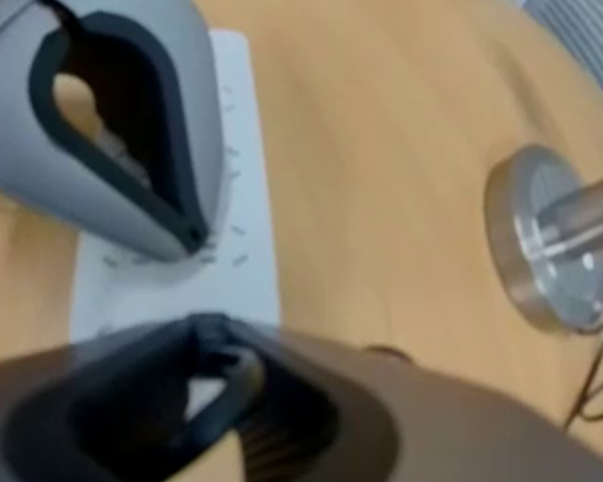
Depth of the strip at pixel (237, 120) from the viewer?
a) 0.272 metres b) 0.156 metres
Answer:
b) 0.156 metres
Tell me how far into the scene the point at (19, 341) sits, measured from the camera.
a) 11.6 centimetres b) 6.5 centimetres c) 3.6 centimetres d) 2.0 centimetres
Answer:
a) 11.6 centimetres
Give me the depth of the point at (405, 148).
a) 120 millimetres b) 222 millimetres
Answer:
b) 222 millimetres
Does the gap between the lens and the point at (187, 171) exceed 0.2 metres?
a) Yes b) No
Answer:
b) No
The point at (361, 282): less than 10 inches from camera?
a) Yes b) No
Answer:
a) Yes
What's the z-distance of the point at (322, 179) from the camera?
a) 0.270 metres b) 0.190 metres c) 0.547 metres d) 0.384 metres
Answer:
b) 0.190 metres
